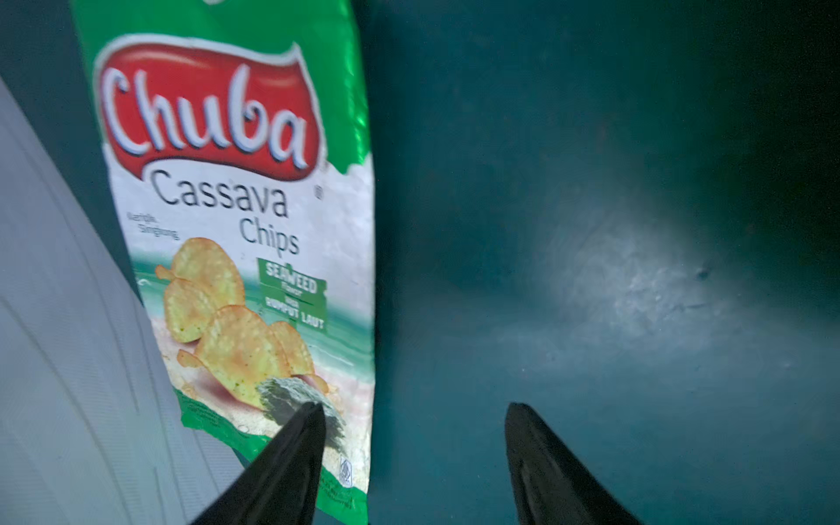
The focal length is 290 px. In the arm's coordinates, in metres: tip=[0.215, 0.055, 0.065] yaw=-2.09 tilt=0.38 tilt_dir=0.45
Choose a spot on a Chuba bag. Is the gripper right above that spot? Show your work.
Chuba bag: at (236, 228)
Going straight down, the gripper lands at: (451, 331)
Offset right in the picture ≈ -0.114 m
Offset up in the picture ≈ 0.046 m
Picture right, in the arm's axes = (cos(yaw), sin(yaw)) = (cos(-2.09), sin(-2.09)) = (-0.496, -0.868)
Picture up, in the arm's axes = (-sin(yaw), cos(yaw)) = (0.868, -0.496)
Move = offset right × picture right + offset up × picture up = -0.114 × (-0.496, -0.868) + 0.046 × (0.868, -0.496) = (0.096, 0.076) m
Goal = tip + move = (0.215, 0.055) + (0.096, 0.076) = (0.311, 0.131) m
Distance to move = √(0.096² + 0.076²) = 0.122 m
Lined up (within 0.02 m)? 0.122 ≥ 0.02, so no
